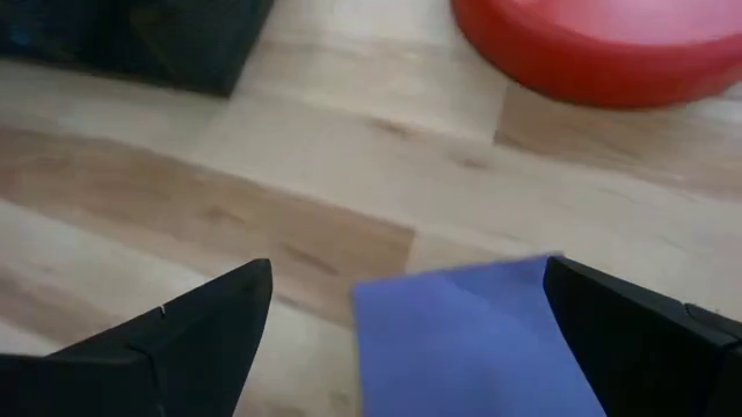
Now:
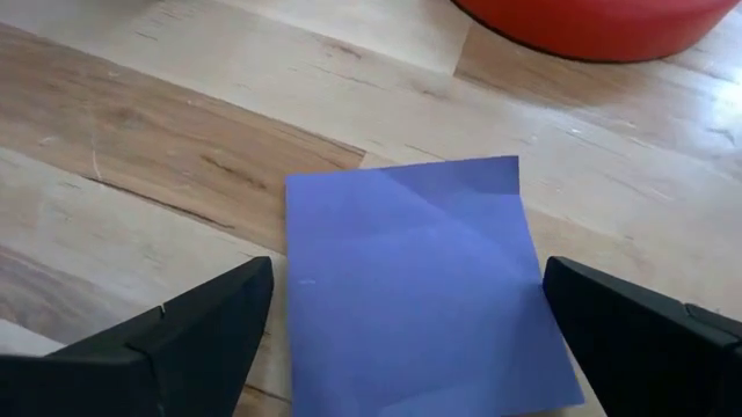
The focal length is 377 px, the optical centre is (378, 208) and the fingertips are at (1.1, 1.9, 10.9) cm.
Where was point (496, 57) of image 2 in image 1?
[535, 117]
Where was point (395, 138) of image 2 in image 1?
[444, 214]
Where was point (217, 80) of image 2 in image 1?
[286, 173]
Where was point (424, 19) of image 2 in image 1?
[463, 84]
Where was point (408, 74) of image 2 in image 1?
[451, 147]
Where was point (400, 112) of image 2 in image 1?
[446, 188]
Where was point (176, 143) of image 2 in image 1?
[259, 235]
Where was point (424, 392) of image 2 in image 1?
out of view
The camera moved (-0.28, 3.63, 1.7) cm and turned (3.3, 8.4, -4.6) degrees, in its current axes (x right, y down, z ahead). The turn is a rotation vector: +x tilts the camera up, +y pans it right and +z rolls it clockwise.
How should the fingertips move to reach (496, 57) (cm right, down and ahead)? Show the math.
Same point in image 1: (535, 117)
Lens distortion: small
Corrected for the turn = (535, 117) rotated by (-3.3, -8.4, 4.6) degrees = (478, 153)
Shift in y = 153 - 57 = 96 px
Pixels from centre = 153 - 208 = -55 px
Depth = (focal length * move down - pixels from centre * move ahead) / shift = (377 * 3.63 - (-55) * 1.7) / 96 = (1368.51 - (-93.5)) / 96 = 1462.01 / 96 = 15.2 cm
Right of the camera = (x - centre x) * depth / focal length = (496 - 378) * 15.2 / 377 = 4.8 cm
Down from the camera = (y - centre y) * depth / focal length = (57 - 208) * 15.2 / 377 = -6.1 cm
From the fingertips = (right, down, depth) - fingertips = (4.8, -6.1, 15.2) - (1.1, 1.9, 10.9) = (3.7, -8.0, 4.3) cm
Between the fingers? no
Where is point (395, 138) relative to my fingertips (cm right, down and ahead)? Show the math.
Same point in image 1: (444, 214)
Lens distortion: small
Corrected for the turn = (444, 214) rotated by (-3.3, -8.4, 4.6) degrees = (387, 239)
Shift in y = 239 - 138 = 101 px
Pixels from centre = 239 - 208 = 31 px
Depth = (focal length * move down - pixels from centre * move ahead) / shift = (377 * 3.63 - 31 * 1.7) / 101 = (1368.51 - 52.7) / 101 = 1315.81 / 101 = 13.0 cm
Right of the camera = (x - centre x) * depth / focal length = (395 - 378) * 13.0 / 377 = 0.6 cm
Down from the camera = (y - centre y) * depth / focal length = (138 - 208) * 13.0 / 377 = -2.4 cm
From the fingertips = (right, down, depth) - fingertips = (0.6, -2.4, 13.0) - (1.1, 1.9, 10.9) = (-0.5, -4.3, 2.1) cm
Between the fingers? no
